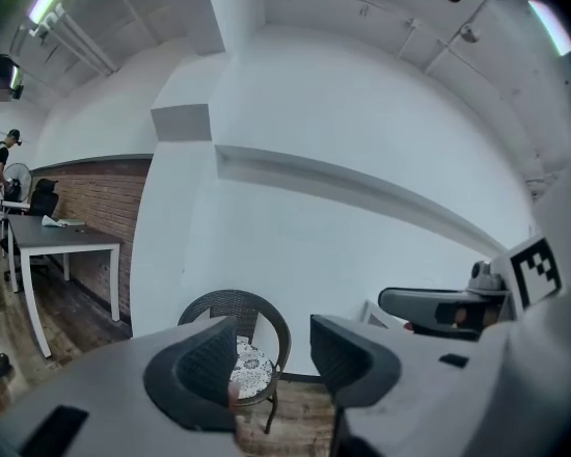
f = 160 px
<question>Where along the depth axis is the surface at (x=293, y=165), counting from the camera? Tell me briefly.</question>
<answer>The surface at (x=293, y=165) appears at a camera distance of 0.914 m.</answer>
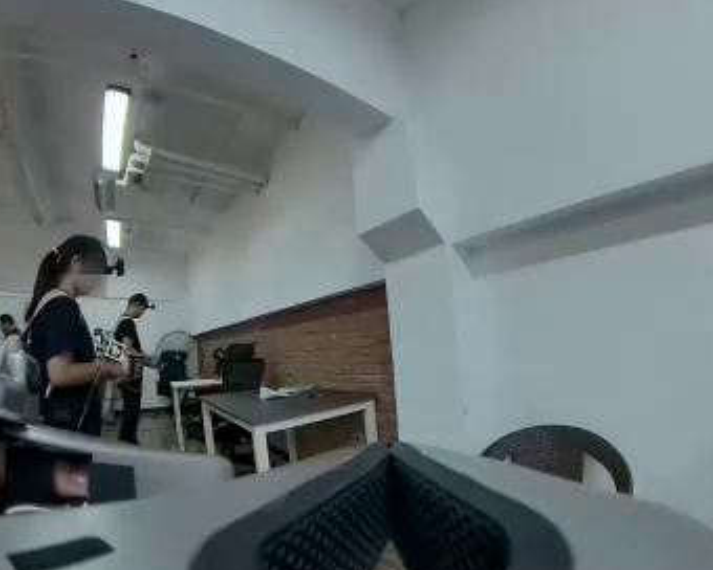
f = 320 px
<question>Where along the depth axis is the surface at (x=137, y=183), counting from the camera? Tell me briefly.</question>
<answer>The surface at (x=137, y=183) appears at a camera distance of 2.951 m.</answer>
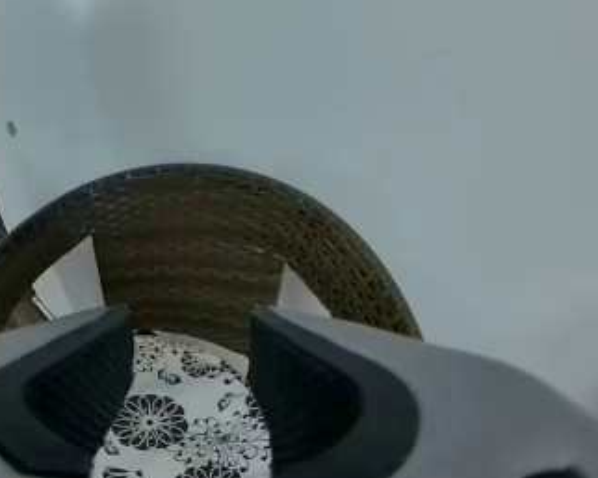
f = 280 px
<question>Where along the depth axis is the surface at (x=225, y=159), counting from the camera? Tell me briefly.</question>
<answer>The surface at (x=225, y=159) appears at a camera distance of 0.371 m.</answer>
